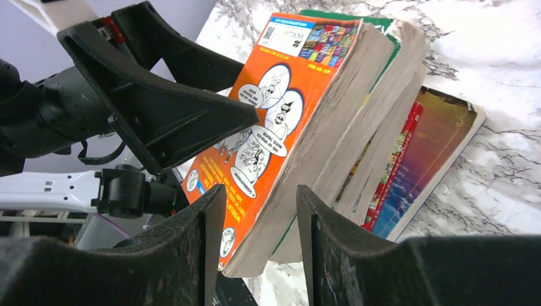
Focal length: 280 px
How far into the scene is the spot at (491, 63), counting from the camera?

The camera is 0.272 metres from the spot at (491, 63).

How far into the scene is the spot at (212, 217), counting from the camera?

The camera is 0.112 metres from the spot at (212, 217).

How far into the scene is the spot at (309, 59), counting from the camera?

The camera is 0.200 metres from the spot at (309, 59).

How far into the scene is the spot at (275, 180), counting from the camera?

The camera is 0.187 metres from the spot at (275, 180).

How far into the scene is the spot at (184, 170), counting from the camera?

The camera is 0.572 metres from the spot at (184, 170).

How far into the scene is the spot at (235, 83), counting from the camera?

The camera is 0.267 metres from the spot at (235, 83).

